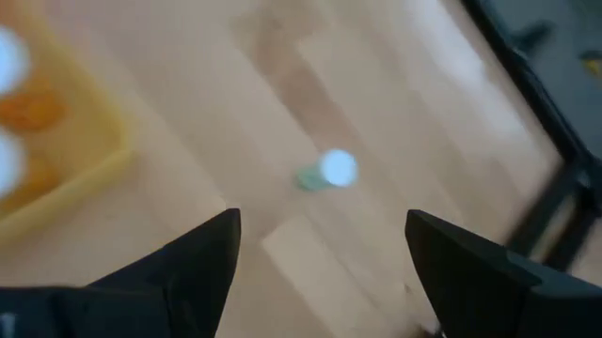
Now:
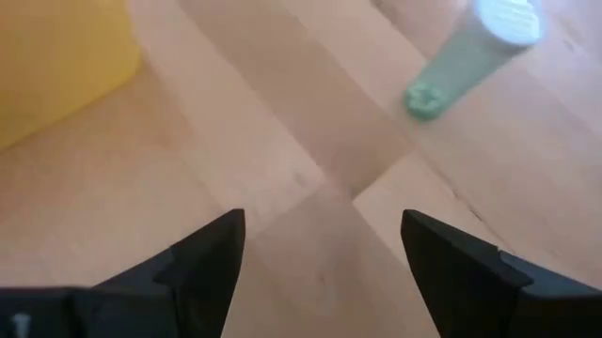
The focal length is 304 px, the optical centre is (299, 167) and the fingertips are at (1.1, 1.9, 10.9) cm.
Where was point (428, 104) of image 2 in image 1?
[311, 184]
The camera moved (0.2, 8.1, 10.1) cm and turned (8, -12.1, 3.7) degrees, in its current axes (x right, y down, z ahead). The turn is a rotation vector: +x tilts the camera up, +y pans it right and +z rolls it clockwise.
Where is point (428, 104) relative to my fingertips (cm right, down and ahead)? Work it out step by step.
In image 1: (311, 184)
Lens distortion: small
Corrected for the turn = (311, 184) rotated by (-8, 12.1, -3.7) degrees = (380, 226)
Shift in y = 226 − 104 = 122 px
Pixels from centre = 226 − 167 = 59 px
Depth = (focal length × move down − pixels from centre × move ahead) ÷ shift = (304 × 8.1 − 59 × 10.1) ÷ 122 = (2462.4 − 595.9) ÷ 122 = 1866.5 ÷ 122 = 15.3 cm
Right of the camera = (x − centre x) × depth ÷ focal length = (428 − 299) × 15.3 ÷ 304 = 6.5 cm
Down from the camera = (y − centre y) × depth ÷ focal length = (104 − 167) × 15.3 ÷ 304 = -3.2 cm
From the fingertips = (right, down, depth) − fingertips = (6.5, -3.2, 15.3) − (1.1, 1.9, 10.9) = (5.4, -5.1, 4.4) cm
Between the fingers? no
